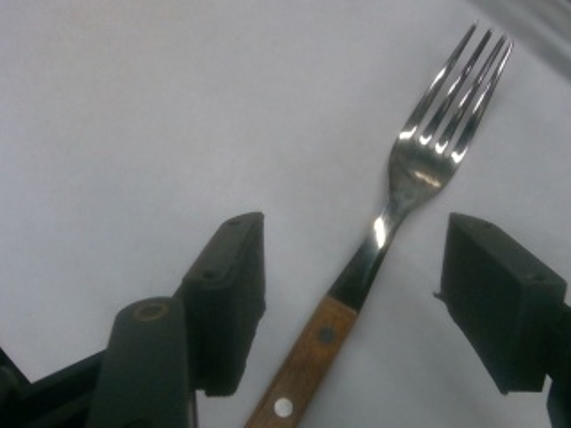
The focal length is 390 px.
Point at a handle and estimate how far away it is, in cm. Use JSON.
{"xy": [281, 407], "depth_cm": 12.7}
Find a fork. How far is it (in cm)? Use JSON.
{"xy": [425, 156], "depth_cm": 14.3}
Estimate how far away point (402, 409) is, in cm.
13.6
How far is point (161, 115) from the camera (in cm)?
15.4
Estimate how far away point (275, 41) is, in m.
0.15
